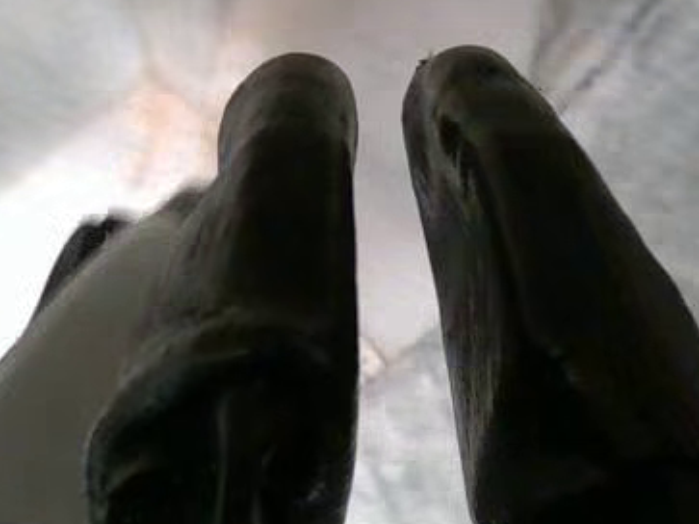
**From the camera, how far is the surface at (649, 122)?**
65.3 centimeters

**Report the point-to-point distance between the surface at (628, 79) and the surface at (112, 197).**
43.6 centimeters

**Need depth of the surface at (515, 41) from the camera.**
62.0 centimeters

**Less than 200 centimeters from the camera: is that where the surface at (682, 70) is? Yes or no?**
yes

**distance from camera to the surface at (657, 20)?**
62.6 centimeters

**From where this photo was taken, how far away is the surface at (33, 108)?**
59.3 centimeters

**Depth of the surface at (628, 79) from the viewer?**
64.0 centimeters

